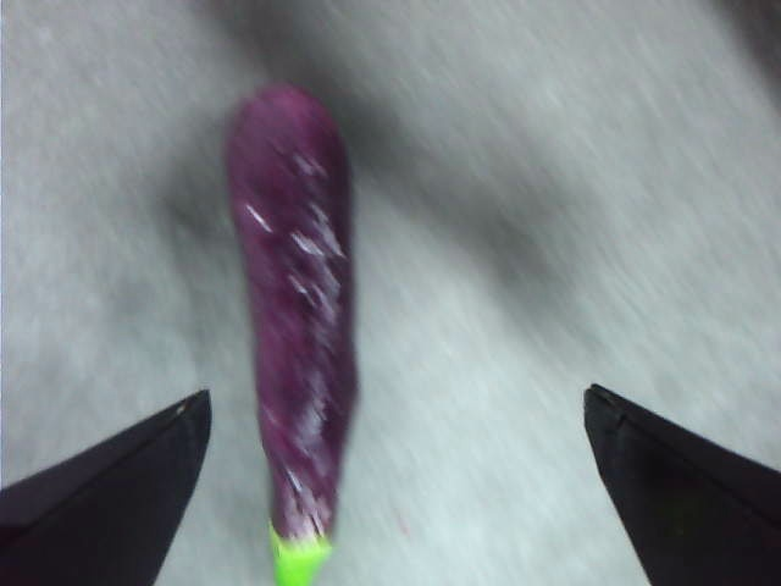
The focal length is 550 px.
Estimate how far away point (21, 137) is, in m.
0.217
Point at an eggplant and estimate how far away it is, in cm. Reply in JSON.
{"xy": [299, 354], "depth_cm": 17.8}
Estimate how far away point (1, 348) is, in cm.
22.0
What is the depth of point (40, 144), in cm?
21.7
